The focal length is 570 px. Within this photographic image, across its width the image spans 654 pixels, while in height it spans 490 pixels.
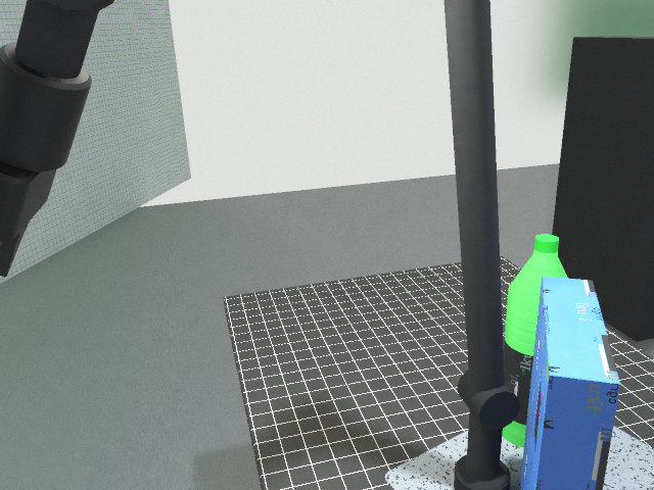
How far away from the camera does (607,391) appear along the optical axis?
0.468 m

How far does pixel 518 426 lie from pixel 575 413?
0.362 metres

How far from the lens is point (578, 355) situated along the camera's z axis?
50.2 cm

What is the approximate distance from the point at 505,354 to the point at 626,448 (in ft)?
0.736

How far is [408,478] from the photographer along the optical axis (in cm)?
78.3

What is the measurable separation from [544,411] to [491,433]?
0.704 feet

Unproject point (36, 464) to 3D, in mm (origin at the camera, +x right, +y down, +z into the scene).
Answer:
(-984, 747, 1973)

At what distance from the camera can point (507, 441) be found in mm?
841

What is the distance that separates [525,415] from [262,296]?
69.4 centimetres

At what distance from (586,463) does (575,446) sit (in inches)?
0.77

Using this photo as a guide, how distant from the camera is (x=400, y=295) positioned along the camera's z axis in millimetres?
1311

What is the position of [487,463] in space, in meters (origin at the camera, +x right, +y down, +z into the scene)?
(0.202, 0.276, 0.714)

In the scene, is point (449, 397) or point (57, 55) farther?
point (449, 397)

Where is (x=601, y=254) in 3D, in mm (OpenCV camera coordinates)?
(1295, 47, 2668)

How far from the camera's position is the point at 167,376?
2.440 metres

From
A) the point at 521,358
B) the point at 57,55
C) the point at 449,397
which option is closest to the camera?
the point at 57,55

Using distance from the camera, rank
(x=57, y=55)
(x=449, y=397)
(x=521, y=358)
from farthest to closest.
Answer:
(x=449, y=397)
(x=521, y=358)
(x=57, y=55)

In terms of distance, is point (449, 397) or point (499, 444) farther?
point (449, 397)

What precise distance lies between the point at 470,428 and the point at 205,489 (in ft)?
4.474

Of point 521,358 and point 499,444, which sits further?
point 521,358

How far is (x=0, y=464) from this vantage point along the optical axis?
198.2cm

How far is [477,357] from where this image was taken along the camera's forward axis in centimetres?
66.2

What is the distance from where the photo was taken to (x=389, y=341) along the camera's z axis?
1.123 m
